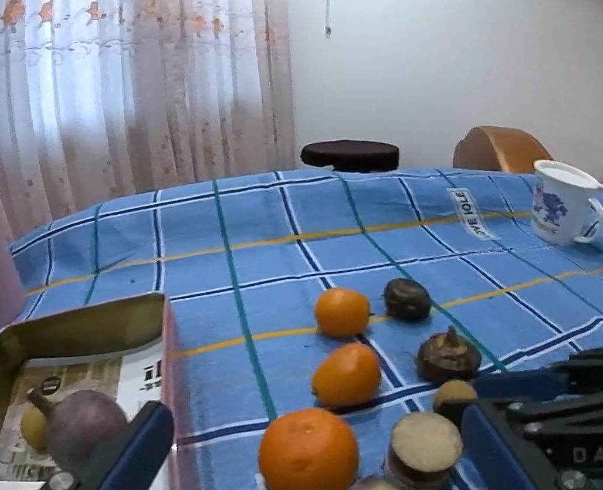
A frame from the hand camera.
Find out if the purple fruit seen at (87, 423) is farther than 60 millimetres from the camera yes
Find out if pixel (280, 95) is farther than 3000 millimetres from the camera no
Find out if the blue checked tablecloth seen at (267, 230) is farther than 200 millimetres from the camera yes
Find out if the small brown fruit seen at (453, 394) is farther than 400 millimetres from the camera no
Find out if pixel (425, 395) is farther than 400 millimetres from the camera no
